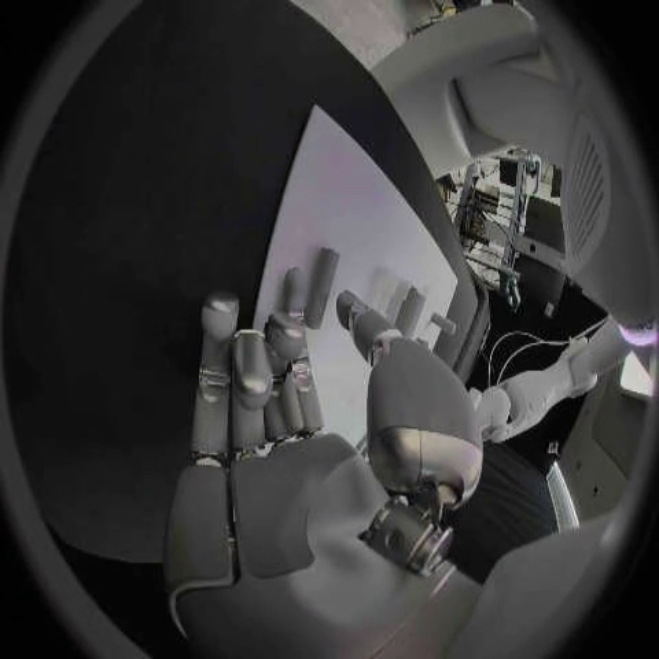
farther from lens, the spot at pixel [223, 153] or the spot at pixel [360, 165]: the spot at pixel [360, 165]
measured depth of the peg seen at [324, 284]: 13.4 cm
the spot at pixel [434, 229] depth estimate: 22.0 cm
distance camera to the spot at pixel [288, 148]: 10.2 cm
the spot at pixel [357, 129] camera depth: 11.4 cm
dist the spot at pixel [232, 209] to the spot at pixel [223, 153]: 3.0 cm
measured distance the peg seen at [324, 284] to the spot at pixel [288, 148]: 8.3 cm
